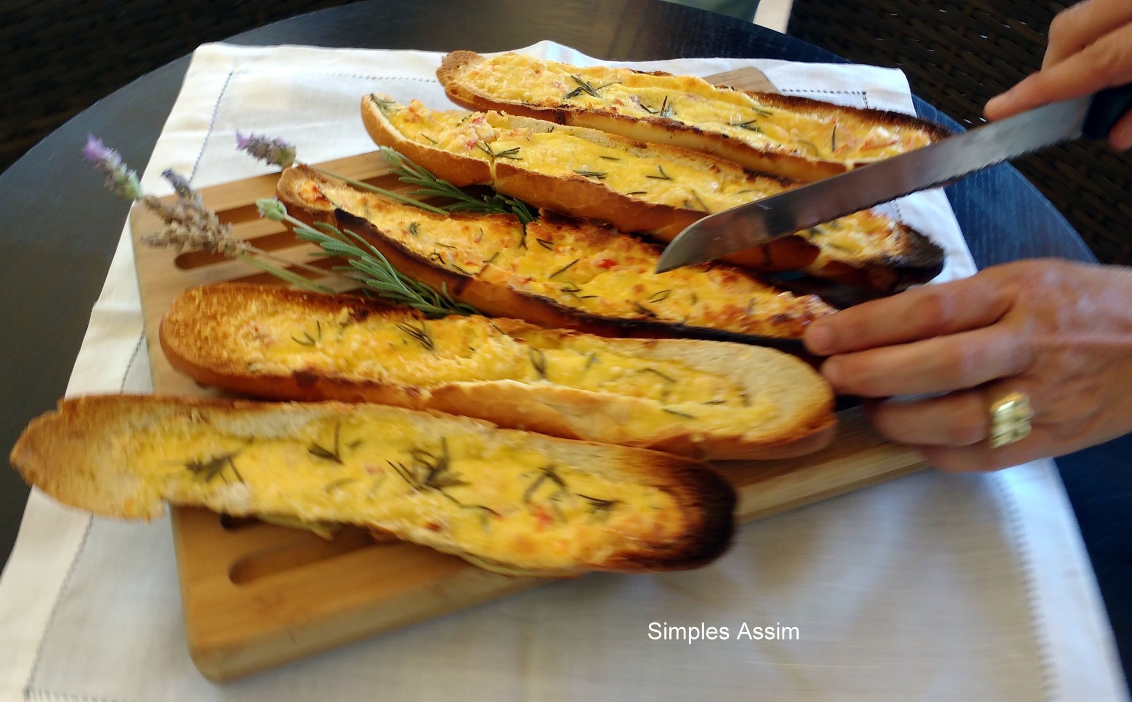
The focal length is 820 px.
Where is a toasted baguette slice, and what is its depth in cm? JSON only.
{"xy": [385, 480], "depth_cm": 30.4}
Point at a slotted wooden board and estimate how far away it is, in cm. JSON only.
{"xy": [363, 574], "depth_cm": 30.2}
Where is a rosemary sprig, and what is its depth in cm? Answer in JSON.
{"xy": [367, 264], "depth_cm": 37.6}
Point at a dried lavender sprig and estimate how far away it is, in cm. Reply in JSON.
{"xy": [187, 219], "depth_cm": 36.7}
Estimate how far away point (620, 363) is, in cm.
33.1
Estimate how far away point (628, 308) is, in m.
0.356
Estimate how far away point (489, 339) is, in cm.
34.2
